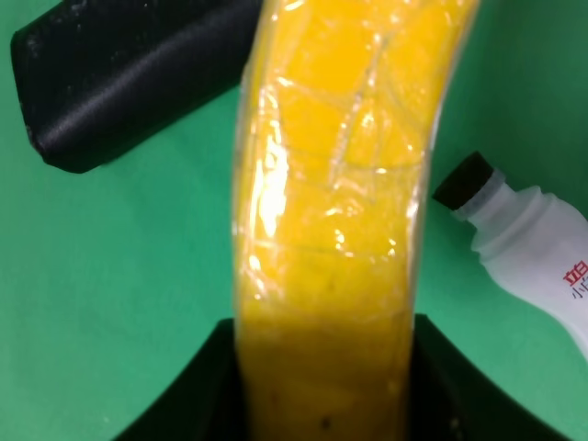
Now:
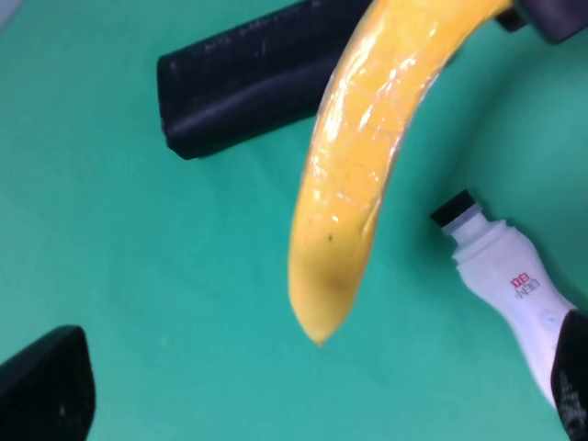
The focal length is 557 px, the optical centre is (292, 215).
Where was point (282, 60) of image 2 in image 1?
[180, 8]
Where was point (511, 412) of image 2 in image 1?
out of view
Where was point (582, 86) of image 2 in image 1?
out of view
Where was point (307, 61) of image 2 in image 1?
[215, 3]
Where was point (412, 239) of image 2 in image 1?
hidden
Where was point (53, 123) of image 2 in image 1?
out of view
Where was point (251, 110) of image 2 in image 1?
[151, 90]
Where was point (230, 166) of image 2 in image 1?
[145, 169]
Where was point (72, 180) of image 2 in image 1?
out of view
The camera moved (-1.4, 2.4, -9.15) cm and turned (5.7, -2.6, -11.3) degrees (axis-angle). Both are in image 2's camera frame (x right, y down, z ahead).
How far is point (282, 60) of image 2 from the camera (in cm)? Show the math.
In image 1: (180, 8)
Lens distortion: small
Corrected for the turn = (180, 8) rotated by (-5.7, 2.6, 11.3) degrees = (245, 55)
Disparity in x = 245 − 282 = -37 px
Pixels from centre = 245 − 292 = -47 px
Depth = (focal length × move right − pixels from centre × move ahead) ÷ disparity = (557 × (-1.4) − (-47) × (-9.15)) ÷ (-37) = (-779.8 − 430.05) ÷ (-37) = -1209.85 ÷ (-37) = 32.7 cm
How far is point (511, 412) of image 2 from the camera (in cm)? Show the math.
In image 1: out of view, so can't triangulate
Estimated depth ≈ 28.9 cm
